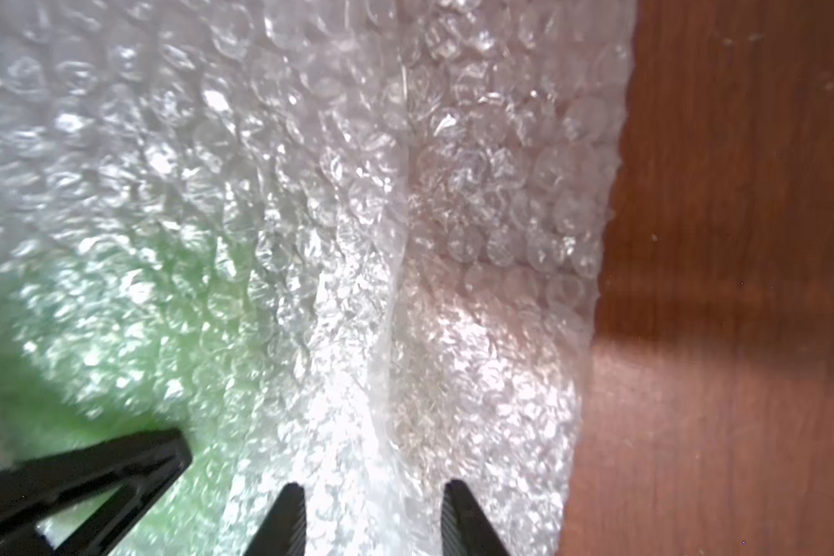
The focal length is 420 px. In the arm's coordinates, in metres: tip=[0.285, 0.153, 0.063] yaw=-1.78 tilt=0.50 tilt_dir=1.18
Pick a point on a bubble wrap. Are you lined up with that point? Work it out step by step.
Bubble wrap: at (252, 65)
Where the gripper would land: (443, 402)
Error right in the image ≈ -0.038 m
Error up in the image ≈ 0.088 m
Image right, in the arm's axes = (cos(yaw), sin(yaw)) = (cos(-1.78), sin(-1.78)) = (-0.208, -0.978)
Image up, in the arm's axes = (-sin(yaw), cos(yaw)) = (0.978, -0.208)
Move = error right · image right + error up · image up = -0.038 · (-0.208, -0.978) + 0.088 · (0.978, -0.208) = (0.094, 0.019) m
Goal = tip + move = (0.285, 0.153) + (0.094, 0.019) = (0.379, 0.172) m
Length of the move = √(0.094² + 0.019²) = 0.096 m
Lined up (within 0.02 m)? 0.096 ≥ 0.02, so no
